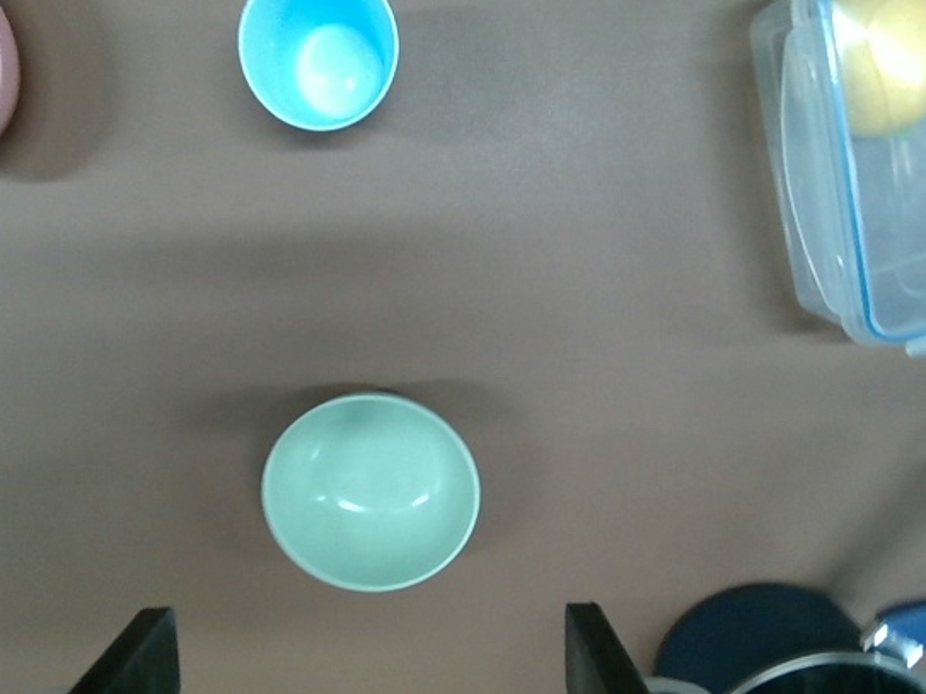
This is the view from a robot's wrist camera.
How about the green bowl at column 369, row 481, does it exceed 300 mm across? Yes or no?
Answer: No.
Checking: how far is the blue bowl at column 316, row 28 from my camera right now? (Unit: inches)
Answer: 14.8 in.
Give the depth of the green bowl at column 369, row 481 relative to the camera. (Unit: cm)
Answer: 45.7 cm.
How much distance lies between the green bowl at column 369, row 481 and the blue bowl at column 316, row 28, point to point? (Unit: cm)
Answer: 28.6 cm.
